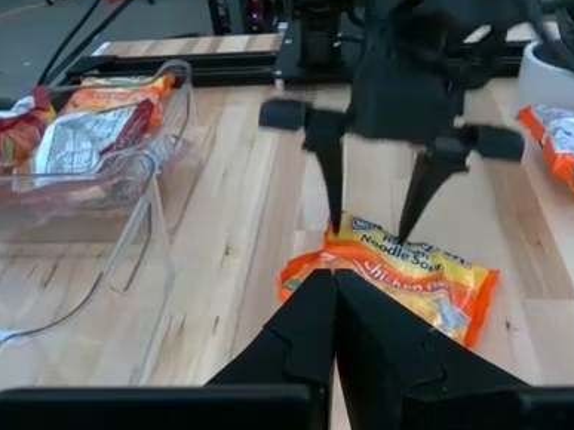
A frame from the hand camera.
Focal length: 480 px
**Estimate, in the real 3D scene, the distance from the point at [399, 49] to the point at [140, 315]. Answer in m. Return JSON.**
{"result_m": 0.280}

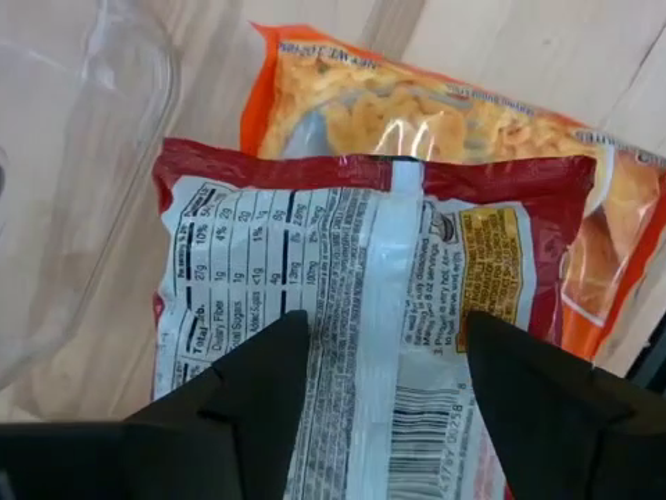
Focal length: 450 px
**Estimate, in the real 3D scene, the distance from the point at [24, 200] to the point at [268, 445]. Answer in m. Return JSON.**
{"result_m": 0.151}

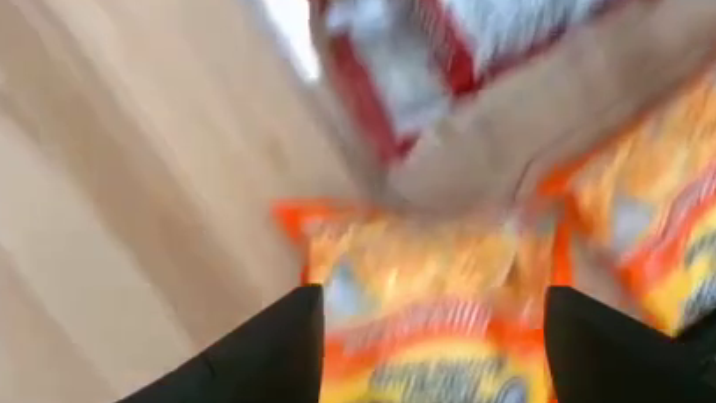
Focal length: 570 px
**Estimate, in the real 3D scene, the distance from the point at [43, 87] to the point at [565, 51]. Answer in m. Return JSON.**
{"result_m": 0.232}

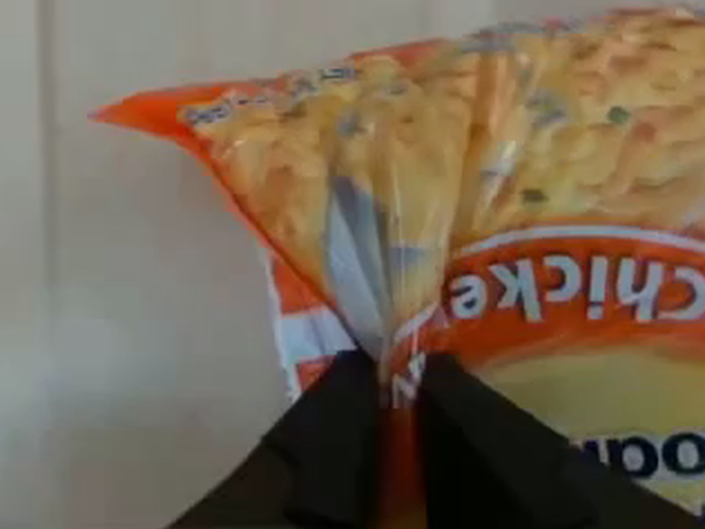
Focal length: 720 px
**Estimate, in the real 3D scene, the distance from the orange packet near [632, 280] to the point at [694, 282]. Answer in m. Return JSON.**
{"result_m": 0.009}

